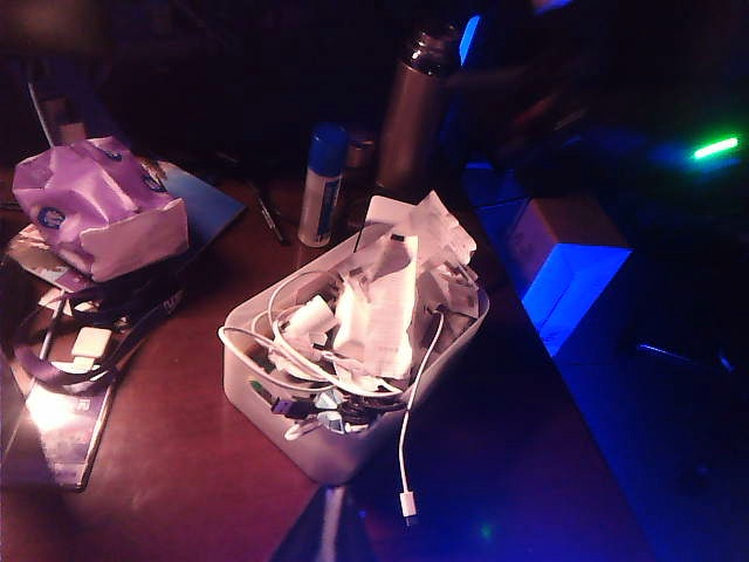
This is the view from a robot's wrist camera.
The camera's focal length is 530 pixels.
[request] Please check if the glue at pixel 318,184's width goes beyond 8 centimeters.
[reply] No.
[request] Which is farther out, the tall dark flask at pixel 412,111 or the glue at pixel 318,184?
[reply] The tall dark flask.
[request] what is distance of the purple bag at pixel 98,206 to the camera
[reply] 47.7 centimeters.
